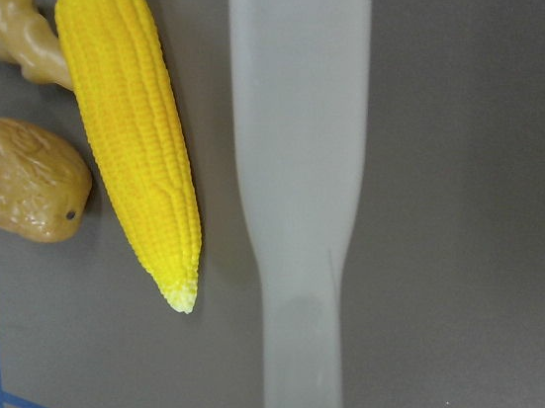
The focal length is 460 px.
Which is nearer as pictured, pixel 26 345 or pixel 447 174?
pixel 447 174

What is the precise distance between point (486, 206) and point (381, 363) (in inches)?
4.00

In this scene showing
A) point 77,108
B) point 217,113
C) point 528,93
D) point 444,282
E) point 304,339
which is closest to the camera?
point 304,339

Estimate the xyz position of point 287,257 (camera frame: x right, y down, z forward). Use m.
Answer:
(0.004, 0.016, 0.133)

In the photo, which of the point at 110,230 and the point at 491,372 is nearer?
the point at 491,372

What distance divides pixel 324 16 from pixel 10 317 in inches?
13.80

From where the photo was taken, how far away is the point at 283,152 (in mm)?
131

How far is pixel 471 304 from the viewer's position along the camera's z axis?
230 millimetres

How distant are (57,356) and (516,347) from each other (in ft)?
1.026

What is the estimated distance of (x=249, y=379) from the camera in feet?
0.941

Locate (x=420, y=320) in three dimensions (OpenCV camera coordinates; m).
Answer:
(0.078, 0.061, 0.241)

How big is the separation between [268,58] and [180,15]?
15.2cm

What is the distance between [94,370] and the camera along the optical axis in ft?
1.099

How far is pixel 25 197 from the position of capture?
10.25 inches

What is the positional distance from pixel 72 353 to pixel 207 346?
0.392 feet

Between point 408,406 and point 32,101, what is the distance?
30.5 centimetres

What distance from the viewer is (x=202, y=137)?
0.266 meters

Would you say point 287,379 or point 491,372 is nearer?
point 287,379

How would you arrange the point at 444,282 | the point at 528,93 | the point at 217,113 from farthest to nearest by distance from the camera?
the point at 217,113
the point at 444,282
the point at 528,93

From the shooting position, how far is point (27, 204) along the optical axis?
0.261m

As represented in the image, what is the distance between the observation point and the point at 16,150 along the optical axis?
26.4cm

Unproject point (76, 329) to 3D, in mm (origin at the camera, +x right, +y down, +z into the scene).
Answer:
(-145, 93, 334)

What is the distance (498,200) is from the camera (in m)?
0.217
